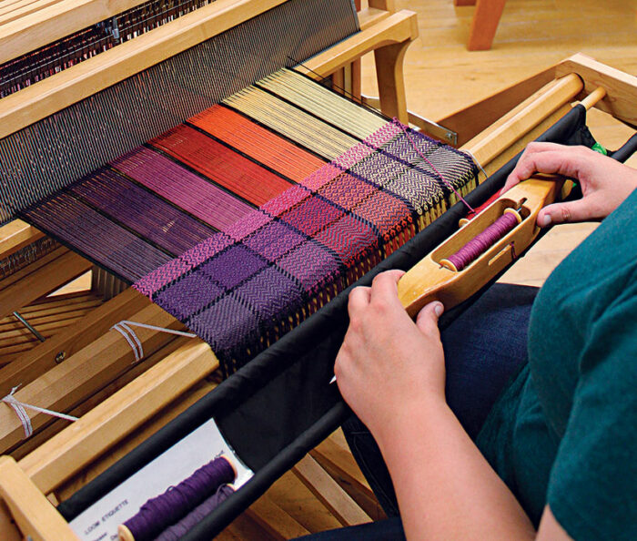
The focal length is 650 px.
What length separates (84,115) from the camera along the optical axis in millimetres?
1009

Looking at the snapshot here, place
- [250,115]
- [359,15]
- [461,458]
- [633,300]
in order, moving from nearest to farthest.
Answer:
1. [633,300]
2. [461,458]
3. [250,115]
4. [359,15]

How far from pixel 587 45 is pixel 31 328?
2847mm

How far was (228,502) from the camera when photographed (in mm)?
684

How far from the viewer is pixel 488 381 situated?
3.11 feet

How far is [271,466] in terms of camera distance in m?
0.74

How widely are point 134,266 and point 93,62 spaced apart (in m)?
0.34

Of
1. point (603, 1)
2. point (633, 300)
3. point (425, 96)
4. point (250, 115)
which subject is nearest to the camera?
point (633, 300)

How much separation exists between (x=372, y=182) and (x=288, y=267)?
0.24 metres

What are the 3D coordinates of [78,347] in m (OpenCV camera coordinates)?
(-0.46, 0.15, 1.23)

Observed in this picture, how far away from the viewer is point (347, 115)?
1.17m

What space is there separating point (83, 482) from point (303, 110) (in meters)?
0.73

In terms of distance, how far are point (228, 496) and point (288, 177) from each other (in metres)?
0.54

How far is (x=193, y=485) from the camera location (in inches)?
26.8

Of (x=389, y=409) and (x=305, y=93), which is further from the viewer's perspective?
(x=305, y=93)

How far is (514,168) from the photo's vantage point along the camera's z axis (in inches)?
40.4

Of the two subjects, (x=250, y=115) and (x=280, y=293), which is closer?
(x=280, y=293)

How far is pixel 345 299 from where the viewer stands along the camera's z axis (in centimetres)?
83

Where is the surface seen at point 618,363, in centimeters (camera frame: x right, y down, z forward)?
(20, 6, 44)

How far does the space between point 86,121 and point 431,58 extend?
2.37m

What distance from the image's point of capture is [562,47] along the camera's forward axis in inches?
123

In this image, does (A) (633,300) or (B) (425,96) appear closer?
(A) (633,300)

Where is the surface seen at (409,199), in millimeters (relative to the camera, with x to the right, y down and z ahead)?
(142, -111, 1019)
